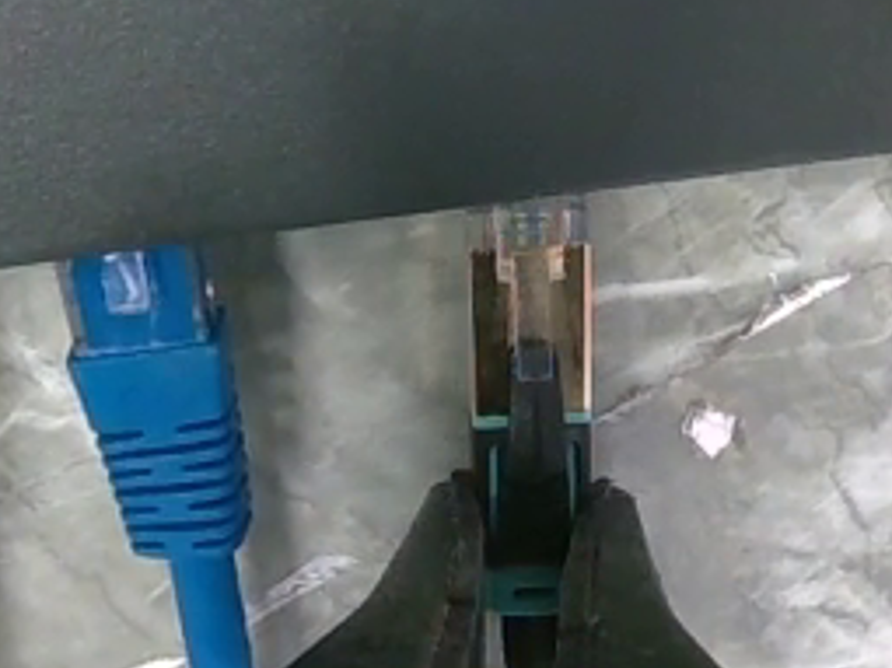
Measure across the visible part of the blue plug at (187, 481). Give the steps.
Real size ≈ 1.2 cm
Opposite edges: (113, 494), (247, 472)
Size in the image = √((247 - 113)² + (494 - 472)²) = 136 px
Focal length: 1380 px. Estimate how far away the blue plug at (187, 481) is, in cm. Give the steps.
Distance = focal length · real size / size in the image = 1380 · 1.2 / 136 = 12.2 cm
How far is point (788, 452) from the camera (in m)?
0.155
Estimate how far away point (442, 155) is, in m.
0.109
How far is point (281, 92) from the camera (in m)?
0.105
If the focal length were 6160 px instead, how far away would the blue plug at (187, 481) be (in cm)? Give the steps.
Distance = focal length · real size / size in the image = 6160 · 1.2 / 136 = 54.4 cm
